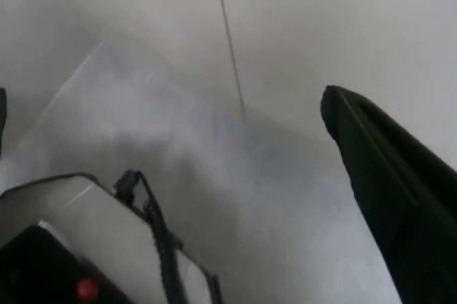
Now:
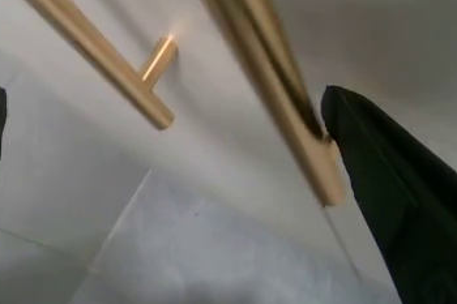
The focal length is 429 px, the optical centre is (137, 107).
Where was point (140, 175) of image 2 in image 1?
[90, 47]
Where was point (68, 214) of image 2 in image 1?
[28, 65]
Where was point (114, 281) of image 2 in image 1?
[56, 132]
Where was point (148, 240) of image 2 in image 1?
[89, 102]
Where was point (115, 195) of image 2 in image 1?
[68, 58]
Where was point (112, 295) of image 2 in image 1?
[53, 143]
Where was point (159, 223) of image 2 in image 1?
[100, 89]
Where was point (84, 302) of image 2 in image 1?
[28, 148]
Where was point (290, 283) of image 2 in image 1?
[196, 134]
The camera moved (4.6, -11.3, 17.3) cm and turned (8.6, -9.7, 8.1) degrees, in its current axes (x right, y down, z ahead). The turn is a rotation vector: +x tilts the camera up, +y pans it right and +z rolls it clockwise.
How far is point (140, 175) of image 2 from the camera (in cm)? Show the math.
Same point in image 1: (90, 47)
Lens distortion: small
With the camera's turn undone = (90, 47) rotated by (-8.6, 9.7, -8.1) degrees = (159, 114)
Parallax in y = 114 - 175 = -61 px
Pixels from centre = 114 - 107 = 7 px
Depth = (focal length × move down - pixels from centre × move ahead) / parallax = (429 × (-11.3) - 7 × 17.3) / (-61) = (-4847.7 - 121.1) / (-61) = -4968.8 / (-61) = 81.5 cm
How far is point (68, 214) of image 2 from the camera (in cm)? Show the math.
Same point in image 1: (28, 65)
Lens distortion: small
With the camera's turn undone = (28, 65) rotated by (-8.6, 9.7, -8.1) degrees = (103, 140)
Parallax in y = 140 - 214 = -74 px
Pixels from centre = 140 - 107 = 33 px
Depth = (focal length × move down - pixels from centre × move ahead) / parallax = (429 × (-11.3) - 33 × 17.3) / (-74) = (-4847.7 - 570.9) / (-74) = -5418.6 / (-74) = 73.2 cm
